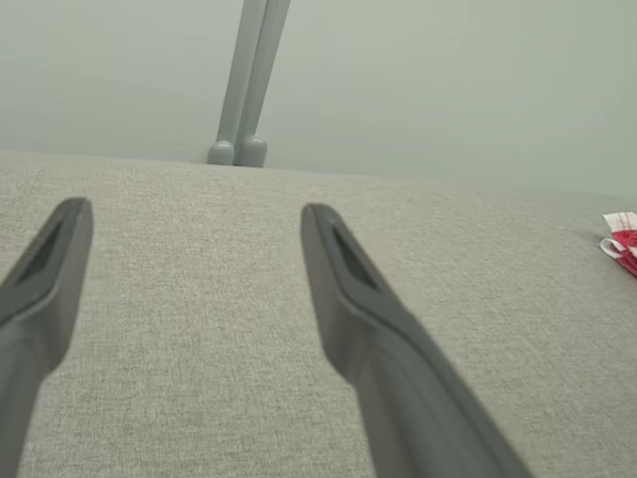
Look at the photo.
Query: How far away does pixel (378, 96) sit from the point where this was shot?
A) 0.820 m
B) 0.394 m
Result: A) 0.820 m
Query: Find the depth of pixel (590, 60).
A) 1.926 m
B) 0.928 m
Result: B) 0.928 m
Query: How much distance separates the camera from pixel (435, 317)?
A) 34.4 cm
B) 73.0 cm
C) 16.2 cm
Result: A) 34.4 cm
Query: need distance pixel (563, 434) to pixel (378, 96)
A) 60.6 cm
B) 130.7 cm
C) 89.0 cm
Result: A) 60.6 cm
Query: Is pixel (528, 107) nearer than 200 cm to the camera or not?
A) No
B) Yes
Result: B) Yes
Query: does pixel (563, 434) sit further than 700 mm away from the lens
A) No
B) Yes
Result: A) No
